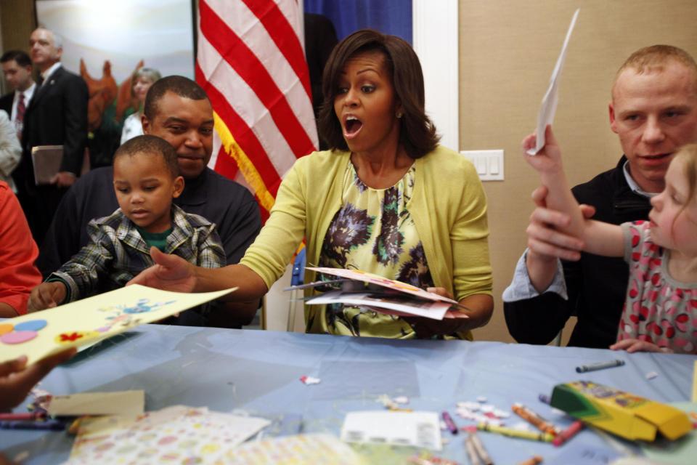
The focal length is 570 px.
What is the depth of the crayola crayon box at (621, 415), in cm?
86.6
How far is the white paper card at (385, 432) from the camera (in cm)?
89.0
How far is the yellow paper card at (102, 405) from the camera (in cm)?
97.8
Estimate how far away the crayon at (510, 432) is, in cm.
87.2
